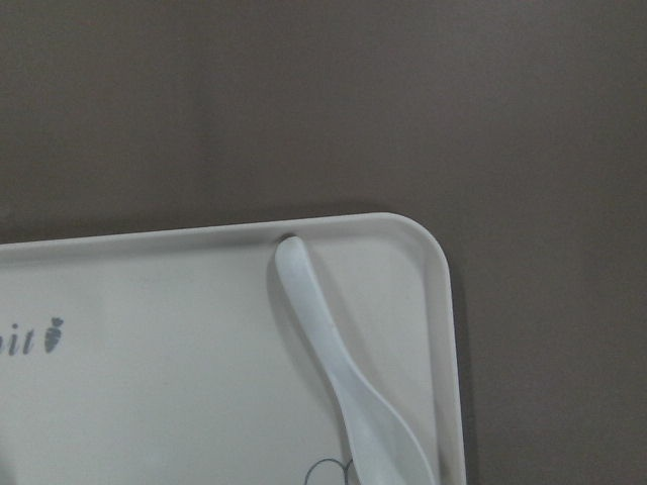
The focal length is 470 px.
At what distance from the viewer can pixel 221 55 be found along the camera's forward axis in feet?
0.776

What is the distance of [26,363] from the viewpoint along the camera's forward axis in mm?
225

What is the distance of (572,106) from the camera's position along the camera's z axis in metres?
0.255

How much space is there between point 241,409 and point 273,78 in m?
0.168

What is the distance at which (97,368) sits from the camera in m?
0.228

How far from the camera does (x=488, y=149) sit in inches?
9.85

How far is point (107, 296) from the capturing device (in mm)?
229

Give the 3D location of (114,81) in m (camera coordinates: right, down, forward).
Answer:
(-0.103, -0.081, 0.231)

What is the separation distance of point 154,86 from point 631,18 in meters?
0.260

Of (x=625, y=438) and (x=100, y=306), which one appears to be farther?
(x=625, y=438)

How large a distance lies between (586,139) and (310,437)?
216 millimetres

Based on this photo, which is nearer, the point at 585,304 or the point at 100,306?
the point at 100,306

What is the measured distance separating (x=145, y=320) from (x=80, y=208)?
0.063 m

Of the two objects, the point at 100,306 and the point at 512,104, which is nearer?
the point at 100,306

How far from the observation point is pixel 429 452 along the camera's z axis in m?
0.244

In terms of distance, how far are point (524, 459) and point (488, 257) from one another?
0.110 meters

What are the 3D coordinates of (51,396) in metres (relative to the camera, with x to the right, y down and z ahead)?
(-0.132, 0.073, 0.226)

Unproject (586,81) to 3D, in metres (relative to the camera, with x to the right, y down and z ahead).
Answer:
(0.143, -0.090, 0.256)

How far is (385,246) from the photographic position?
0.243 metres

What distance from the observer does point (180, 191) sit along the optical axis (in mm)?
234

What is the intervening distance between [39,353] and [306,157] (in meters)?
0.161
